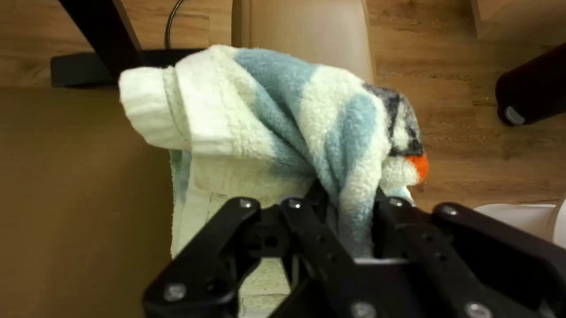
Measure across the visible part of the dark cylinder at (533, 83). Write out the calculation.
Actual span ≈ 19.3 cm
Edges: (526, 62), (545, 118)
Span in pixels = √((545 − 526)² + (118 − 62)²) = 59 px
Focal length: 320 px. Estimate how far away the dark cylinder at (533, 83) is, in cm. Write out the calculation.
Distance = focal length × actual span ÷ span in pixels = 320 × 19.3 ÷ 59 = 104.7 cm
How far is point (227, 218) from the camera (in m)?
0.117
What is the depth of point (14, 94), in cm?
40.5
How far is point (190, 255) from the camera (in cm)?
9.7
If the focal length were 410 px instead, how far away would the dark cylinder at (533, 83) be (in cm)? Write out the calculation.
Distance = focal length × actual span ÷ span in pixels = 410 × 19.3 ÷ 59 = 134.1 cm
